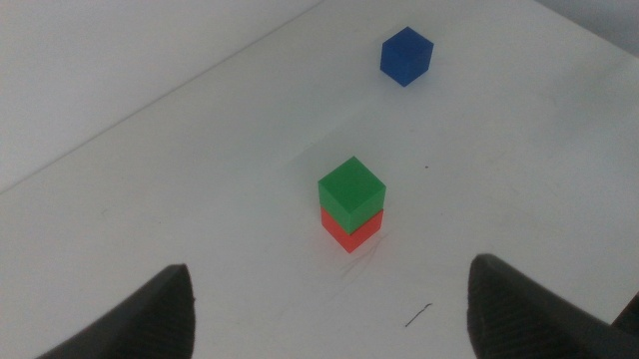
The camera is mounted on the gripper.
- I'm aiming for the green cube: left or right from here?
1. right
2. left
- 1.
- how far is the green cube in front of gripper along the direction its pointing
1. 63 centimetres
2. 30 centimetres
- 2.
